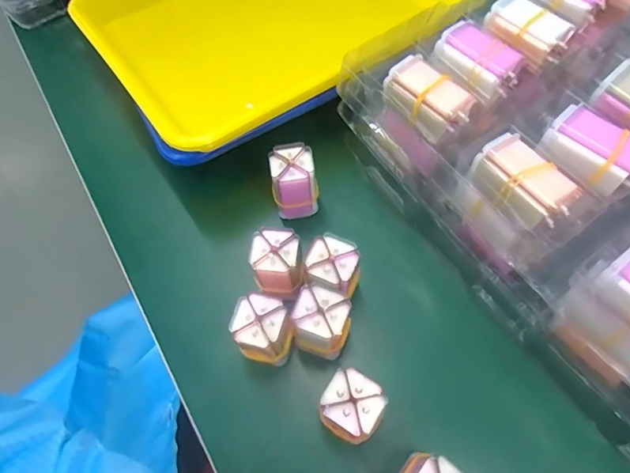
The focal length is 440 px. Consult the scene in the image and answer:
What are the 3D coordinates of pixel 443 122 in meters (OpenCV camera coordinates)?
(0.087, -0.077, 0.301)

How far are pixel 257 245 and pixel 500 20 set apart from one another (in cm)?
25.0

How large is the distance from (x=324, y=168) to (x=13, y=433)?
31.7cm

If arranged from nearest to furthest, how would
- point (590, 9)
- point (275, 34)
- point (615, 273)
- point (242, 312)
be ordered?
point (615, 273) → point (242, 312) → point (590, 9) → point (275, 34)

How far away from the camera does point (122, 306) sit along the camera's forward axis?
55.2cm

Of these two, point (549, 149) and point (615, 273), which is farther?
point (549, 149)

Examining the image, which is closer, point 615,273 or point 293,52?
point 615,273

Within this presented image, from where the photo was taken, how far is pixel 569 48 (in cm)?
34.0

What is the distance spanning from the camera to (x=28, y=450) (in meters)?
0.271

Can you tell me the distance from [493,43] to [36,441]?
404mm

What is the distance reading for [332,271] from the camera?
0.301 metres

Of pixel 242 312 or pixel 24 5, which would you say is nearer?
pixel 242 312

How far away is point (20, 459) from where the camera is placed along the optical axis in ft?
0.869

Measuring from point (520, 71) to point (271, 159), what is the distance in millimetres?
195

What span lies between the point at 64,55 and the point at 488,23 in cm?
47.3

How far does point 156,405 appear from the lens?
42.2cm

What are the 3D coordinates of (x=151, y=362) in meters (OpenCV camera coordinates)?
(-0.175, 0.135, 0.474)

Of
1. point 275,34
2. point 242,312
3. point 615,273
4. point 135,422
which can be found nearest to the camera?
point 615,273

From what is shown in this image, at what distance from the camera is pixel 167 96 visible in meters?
0.629

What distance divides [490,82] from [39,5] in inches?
18.91

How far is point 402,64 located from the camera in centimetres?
31.1

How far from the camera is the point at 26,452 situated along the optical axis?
270 millimetres

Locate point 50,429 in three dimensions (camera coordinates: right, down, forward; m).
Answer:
(-0.170, 0.124, 0.285)
